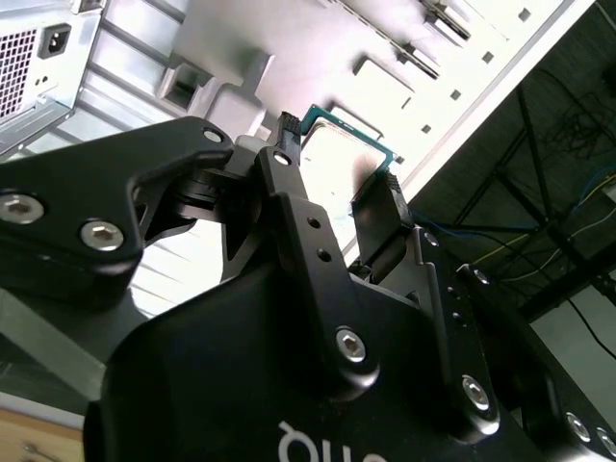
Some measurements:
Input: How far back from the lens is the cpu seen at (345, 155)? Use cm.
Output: 14.7
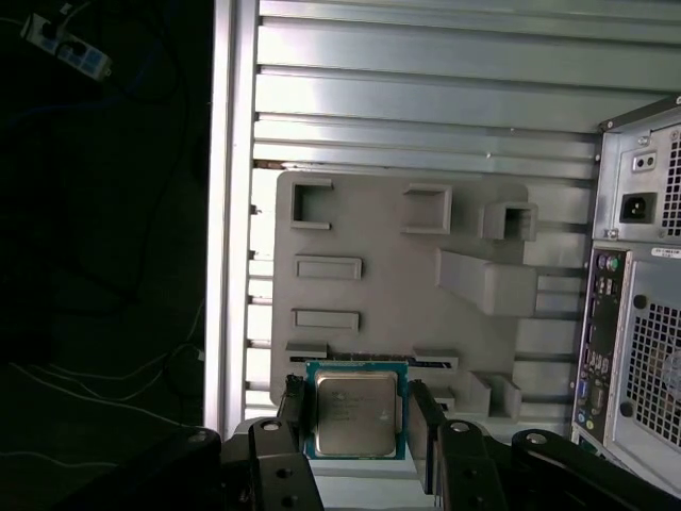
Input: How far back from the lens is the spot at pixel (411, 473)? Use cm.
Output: 39.1
